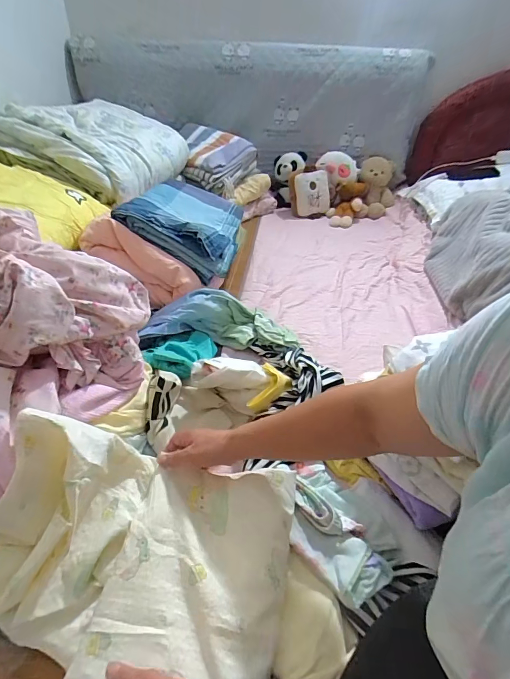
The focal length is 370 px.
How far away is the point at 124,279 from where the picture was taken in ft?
1.960

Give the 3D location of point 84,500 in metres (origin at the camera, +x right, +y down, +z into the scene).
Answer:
(-0.224, 0.212, 0.488)

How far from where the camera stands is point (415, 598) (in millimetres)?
391

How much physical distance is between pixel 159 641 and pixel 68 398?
0.307 metres

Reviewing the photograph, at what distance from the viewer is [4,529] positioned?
0.426 meters

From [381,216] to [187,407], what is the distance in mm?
1332

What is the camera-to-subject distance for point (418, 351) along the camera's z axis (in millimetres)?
536

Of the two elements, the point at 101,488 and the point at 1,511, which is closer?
the point at 1,511

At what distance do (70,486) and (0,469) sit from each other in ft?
0.260

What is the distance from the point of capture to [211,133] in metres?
1.462

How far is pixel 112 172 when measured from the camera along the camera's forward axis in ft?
3.304

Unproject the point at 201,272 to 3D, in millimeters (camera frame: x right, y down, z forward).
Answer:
(-131, -164, 907)

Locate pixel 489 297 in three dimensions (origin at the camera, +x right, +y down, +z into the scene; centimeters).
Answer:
(53.7, -9.6, 84.9)

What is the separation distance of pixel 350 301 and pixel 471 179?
818 millimetres

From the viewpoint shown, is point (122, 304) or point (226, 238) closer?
point (122, 304)

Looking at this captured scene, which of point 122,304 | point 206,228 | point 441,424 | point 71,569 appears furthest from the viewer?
point 206,228

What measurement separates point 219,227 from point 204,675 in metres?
0.928

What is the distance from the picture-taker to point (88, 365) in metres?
0.531

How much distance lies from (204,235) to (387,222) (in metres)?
1.023

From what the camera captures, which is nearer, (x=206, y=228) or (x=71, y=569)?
(x=71, y=569)

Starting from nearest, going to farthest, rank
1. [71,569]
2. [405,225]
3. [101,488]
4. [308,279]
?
[71,569] < [101,488] < [308,279] < [405,225]

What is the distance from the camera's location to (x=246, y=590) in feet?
1.413

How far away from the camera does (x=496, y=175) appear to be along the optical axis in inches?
55.30
